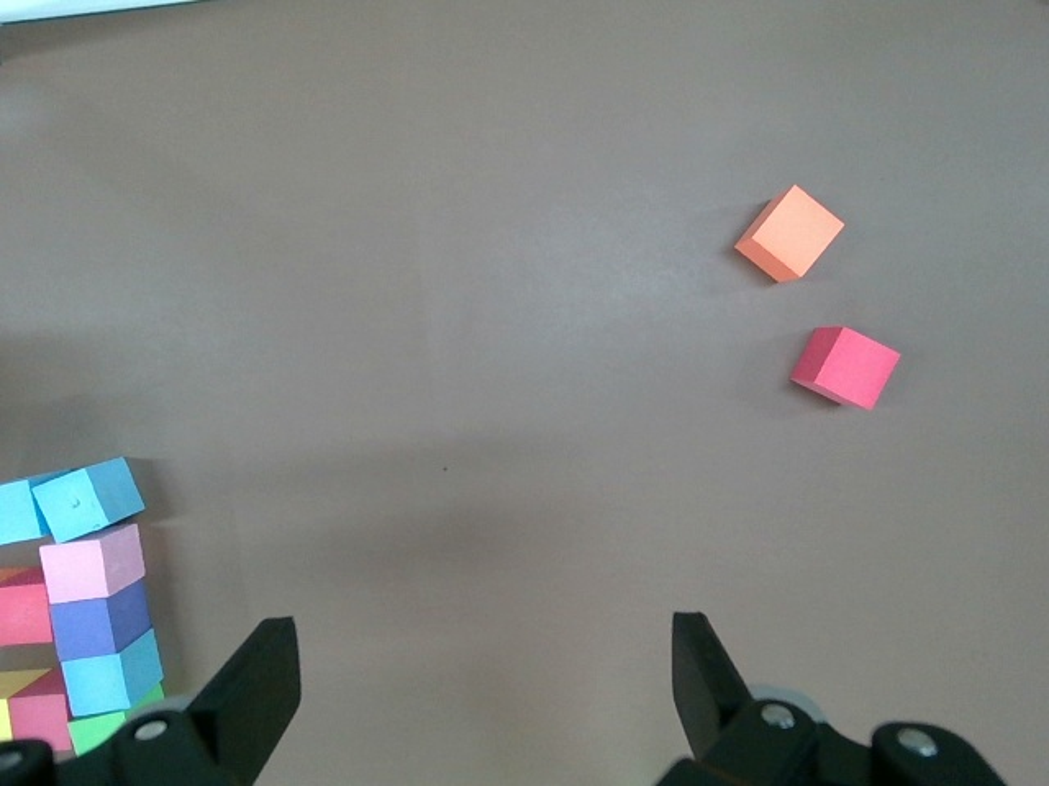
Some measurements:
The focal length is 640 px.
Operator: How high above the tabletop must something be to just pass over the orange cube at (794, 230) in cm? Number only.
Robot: 6.2
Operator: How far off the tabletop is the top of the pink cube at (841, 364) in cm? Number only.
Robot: 5.7
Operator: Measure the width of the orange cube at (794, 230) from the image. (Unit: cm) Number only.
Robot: 6.7
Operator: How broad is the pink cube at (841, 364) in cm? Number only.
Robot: 8.0
